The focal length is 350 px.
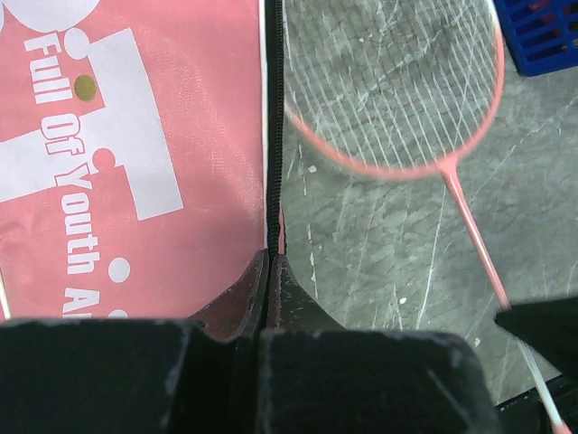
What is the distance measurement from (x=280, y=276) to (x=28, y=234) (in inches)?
6.12

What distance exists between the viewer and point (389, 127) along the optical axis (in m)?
0.308

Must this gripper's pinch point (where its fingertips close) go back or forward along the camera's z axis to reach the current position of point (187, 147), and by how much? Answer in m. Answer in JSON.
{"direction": "forward", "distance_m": 0.041}

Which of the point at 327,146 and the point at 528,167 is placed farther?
the point at 528,167

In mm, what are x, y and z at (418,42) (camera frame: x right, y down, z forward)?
(120, -163, 322)

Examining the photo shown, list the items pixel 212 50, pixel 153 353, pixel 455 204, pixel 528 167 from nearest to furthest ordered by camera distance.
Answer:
1. pixel 153 353
2. pixel 212 50
3. pixel 455 204
4. pixel 528 167

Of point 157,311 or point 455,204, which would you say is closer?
point 157,311

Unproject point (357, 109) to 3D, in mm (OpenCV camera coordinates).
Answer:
(58, -91, 295)

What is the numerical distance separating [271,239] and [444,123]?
0.838 feet

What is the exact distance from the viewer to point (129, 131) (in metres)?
0.188

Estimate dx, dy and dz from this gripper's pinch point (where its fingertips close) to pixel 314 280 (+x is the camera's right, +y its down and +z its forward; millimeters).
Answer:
(27, 30, 128)

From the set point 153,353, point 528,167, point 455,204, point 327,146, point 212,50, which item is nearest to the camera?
point 153,353

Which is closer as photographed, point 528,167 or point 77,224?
point 77,224

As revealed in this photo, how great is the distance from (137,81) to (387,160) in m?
0.207

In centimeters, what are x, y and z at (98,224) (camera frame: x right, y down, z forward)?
(-10.3, 0.3, 19.2)

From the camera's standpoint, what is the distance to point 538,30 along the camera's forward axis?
33.6 cm

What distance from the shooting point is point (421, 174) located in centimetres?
32.1

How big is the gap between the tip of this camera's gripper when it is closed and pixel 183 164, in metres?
0.081

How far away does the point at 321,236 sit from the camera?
11.03 inches

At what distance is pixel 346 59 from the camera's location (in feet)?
0.954

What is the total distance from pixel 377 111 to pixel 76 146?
0.229 m

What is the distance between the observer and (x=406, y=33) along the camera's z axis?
31.6 centimetres

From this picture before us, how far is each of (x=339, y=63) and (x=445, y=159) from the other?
13.7cm

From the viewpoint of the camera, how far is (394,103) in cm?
31.0

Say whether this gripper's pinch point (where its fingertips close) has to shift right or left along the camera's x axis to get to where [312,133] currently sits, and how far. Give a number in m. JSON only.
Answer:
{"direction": "right", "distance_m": 0.025}

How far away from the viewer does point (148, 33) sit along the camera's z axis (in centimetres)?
18.3

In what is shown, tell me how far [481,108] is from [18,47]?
0.378 m
